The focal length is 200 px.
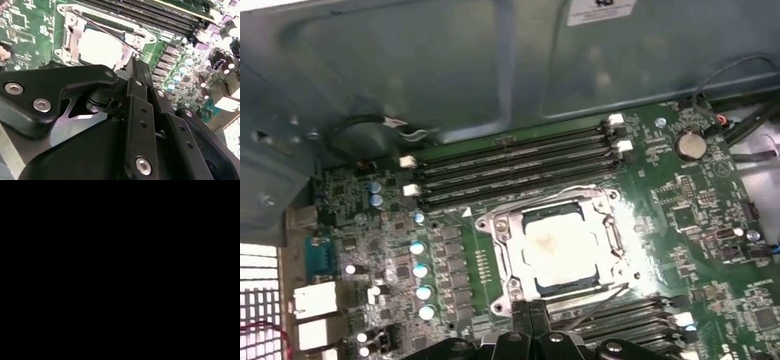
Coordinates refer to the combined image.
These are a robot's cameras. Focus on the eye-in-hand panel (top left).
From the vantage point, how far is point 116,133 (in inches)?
3.19

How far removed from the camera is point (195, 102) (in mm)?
259

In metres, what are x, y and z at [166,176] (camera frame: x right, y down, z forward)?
(0.017, 0.031, 0.072)

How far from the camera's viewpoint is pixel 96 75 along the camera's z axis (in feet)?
0.341

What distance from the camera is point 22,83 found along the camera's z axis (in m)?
0.076

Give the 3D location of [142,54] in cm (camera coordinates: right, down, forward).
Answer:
(2.4, -3.9, 21.6)

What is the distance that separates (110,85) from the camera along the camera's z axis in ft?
0.352

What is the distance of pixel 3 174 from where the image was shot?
19.8 centimetres

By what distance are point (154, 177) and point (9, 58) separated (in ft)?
0.800

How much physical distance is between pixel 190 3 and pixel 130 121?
12.2 centimetres

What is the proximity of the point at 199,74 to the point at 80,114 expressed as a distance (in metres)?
0.167

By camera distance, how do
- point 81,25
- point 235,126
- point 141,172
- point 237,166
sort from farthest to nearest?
point 235,126, point 81,25, point 237,166, point 141,172

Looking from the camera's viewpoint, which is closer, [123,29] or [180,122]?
[180,122]

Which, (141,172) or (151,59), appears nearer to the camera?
(141,172)

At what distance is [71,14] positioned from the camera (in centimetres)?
18.8

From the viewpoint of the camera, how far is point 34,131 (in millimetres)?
70

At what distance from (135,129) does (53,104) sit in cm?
3.2

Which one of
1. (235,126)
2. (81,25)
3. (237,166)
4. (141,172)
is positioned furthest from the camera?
(235,126)

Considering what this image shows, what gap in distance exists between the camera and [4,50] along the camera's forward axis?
232 millimetres

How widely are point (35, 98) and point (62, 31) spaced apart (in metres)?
0.154

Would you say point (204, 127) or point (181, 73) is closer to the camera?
point (204, 127)

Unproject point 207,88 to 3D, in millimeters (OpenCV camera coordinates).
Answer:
(106, -2, 238)
